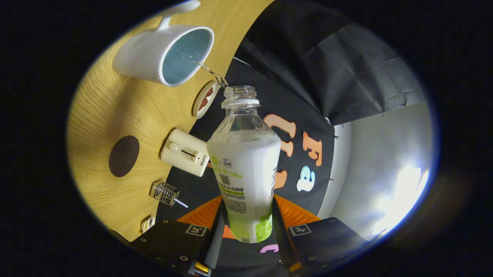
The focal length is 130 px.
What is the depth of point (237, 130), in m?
0.09
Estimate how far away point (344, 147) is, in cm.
157.2
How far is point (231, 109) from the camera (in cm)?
9.2
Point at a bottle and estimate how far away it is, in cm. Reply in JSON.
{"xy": [243, 143], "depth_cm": 7.9}
